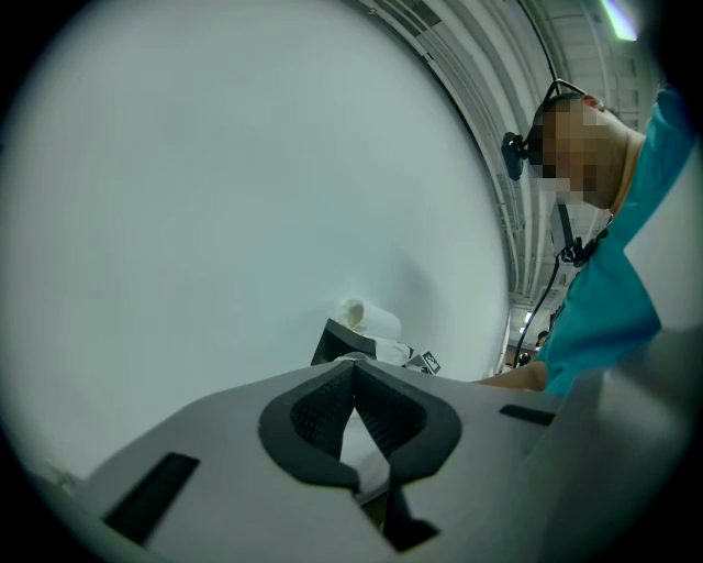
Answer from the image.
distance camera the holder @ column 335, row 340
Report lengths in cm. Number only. 27.8
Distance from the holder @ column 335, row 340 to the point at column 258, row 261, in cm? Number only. 18.0
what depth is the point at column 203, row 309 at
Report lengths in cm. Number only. 18.4
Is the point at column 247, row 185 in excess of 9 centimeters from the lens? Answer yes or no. Yes.
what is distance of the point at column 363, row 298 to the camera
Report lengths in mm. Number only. 351
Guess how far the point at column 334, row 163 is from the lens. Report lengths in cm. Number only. 28.4
